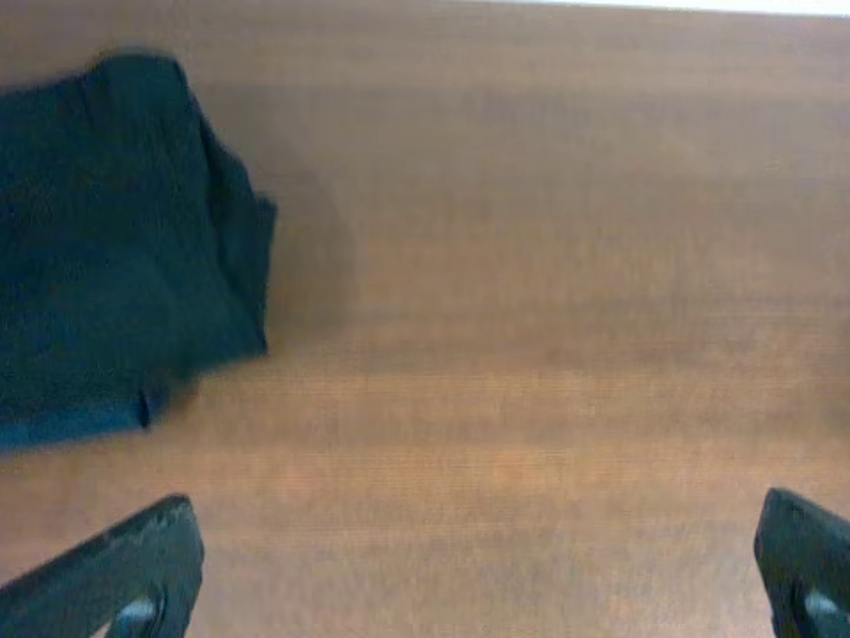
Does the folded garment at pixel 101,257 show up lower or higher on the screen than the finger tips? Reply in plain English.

In the picture, the folded garment at pixel 101,257 appears higher than the finger tips.

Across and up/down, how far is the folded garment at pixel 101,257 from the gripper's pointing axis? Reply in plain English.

To center the folded garment at pixel 101,257 on the tool axis, the gripper moves 20.1 cm to the left and 3.1 cm down.

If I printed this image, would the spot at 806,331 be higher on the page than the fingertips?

Yes.

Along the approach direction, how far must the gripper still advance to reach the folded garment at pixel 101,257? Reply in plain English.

Along the tool axis, the folded garment at pixel 101,257 sits beyond the tool tip by 21.3 cm.

